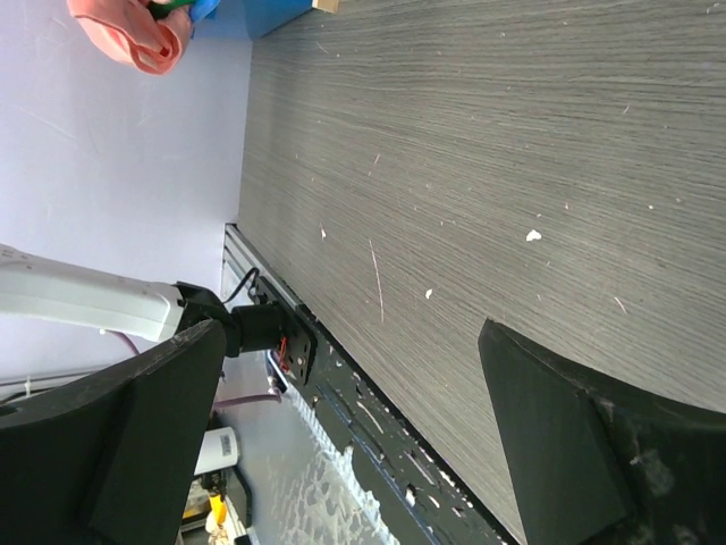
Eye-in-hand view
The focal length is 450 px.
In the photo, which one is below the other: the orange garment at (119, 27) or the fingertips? The fingertips.
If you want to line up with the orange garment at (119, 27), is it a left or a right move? Left.
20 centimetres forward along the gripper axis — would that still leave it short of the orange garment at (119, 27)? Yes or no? Yes.
